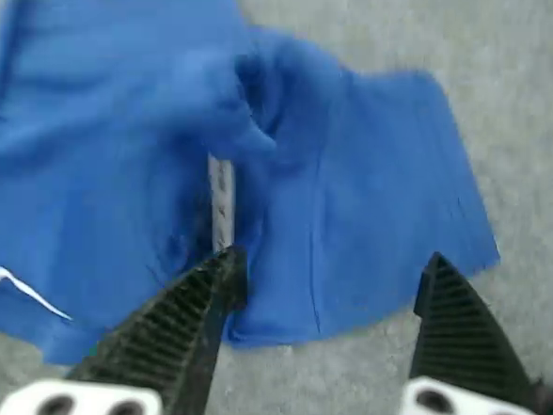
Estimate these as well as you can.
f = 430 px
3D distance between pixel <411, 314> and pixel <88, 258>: 17 cm.
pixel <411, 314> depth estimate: 23 cm.
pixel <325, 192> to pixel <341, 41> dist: 8 cm.
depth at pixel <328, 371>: 22 cm.
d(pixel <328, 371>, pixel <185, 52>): 18 cm.
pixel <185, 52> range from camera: 21 cm.
